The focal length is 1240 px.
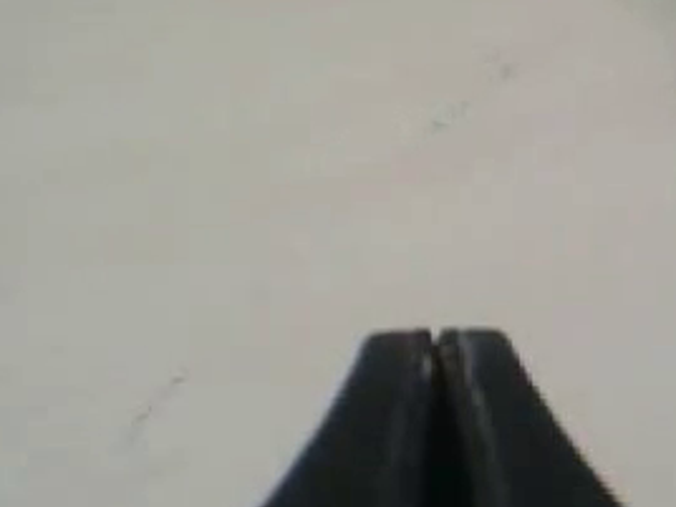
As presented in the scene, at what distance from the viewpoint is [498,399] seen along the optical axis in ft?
0.331

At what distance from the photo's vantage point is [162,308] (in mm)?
373

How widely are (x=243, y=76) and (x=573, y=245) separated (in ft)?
0.436

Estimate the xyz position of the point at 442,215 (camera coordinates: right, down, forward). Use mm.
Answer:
(30, -11, 361)

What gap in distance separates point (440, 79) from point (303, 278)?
0.079 metres

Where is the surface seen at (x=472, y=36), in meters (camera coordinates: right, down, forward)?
(0.043, -0.070, 0.394)

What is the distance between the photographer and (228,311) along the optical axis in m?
0.365

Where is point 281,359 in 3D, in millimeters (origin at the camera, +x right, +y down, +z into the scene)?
(-15, 29, 352)

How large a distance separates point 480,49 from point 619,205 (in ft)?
0.252

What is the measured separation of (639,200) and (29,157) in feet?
0.666

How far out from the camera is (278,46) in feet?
1.366

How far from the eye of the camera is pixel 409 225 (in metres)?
0.362

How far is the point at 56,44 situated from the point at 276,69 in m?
0.090

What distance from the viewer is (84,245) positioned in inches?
15.52

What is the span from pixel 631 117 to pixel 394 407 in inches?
10.91

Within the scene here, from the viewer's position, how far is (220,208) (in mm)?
387

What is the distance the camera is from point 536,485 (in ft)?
0.290

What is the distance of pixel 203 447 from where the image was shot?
34.5 centimetres
